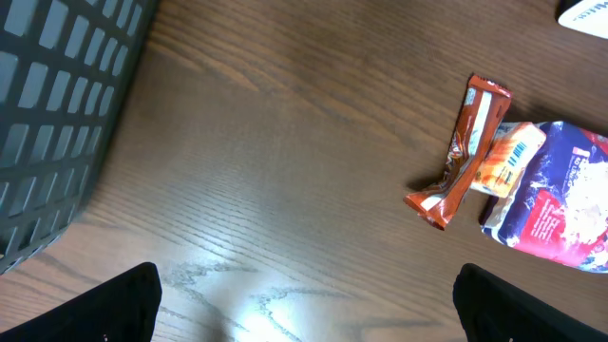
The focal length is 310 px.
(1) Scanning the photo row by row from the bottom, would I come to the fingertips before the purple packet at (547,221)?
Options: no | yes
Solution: yes
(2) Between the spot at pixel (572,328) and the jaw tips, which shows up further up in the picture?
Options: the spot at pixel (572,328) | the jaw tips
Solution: the jaw tips
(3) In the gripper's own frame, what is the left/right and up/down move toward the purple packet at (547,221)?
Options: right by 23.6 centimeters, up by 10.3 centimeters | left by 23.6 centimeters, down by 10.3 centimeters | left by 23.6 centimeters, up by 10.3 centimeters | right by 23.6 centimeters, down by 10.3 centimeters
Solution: right by 23.6 centimeters, down by 10.3 centimeters
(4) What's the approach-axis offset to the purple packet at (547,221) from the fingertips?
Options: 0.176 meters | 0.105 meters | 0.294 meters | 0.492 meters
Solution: 0.176 meters
